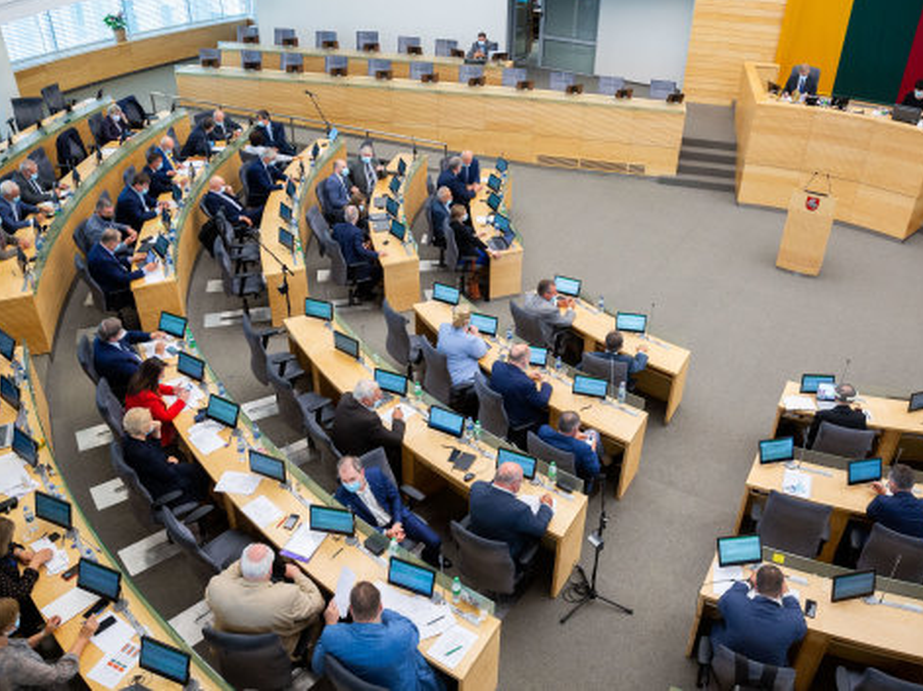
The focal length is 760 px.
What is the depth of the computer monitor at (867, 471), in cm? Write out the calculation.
Opposite edges: (847, 474), (882, 468)
True size ≈ 28.8 cm
Size in pixels = √((882 - 847)² + (474 - 468)²) = 36 px
Depth = focal length × true size / size in pixels = 760 × 28.8 / 36 = 608.0 cm
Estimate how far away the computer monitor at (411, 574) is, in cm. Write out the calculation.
Opposite edges: (387, 569), (435, 585)
True size ≈ 32.7 cm
Size in pixels = √((435 - 387)² + (585 - 569)²) = 51 px
Depth = focal length × true size / size in pixels = 760 × 32.7 / 51 = 487.3 cm
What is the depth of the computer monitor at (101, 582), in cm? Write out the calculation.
Opposite edges: (77, 570), (121, 589)
True size ≈ 30.8 cm
Size in pixels = √((121 - 77)² + (589 - 570)²) = 48 px
Depth = focal length × true size / size in pixels = 760 × 30.8 / 48 = 487.7 cm
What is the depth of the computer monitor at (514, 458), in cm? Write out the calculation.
Opposite edges: (497, 453), (536, 470)
True size ≈ 33.2 cm
Size in pixels = √((536 - 497)² + (470 - 453)²) = 43 px
Depth = focal length × true size / size in pixels = 760 × 33.2 / 43 = 586.8 cm
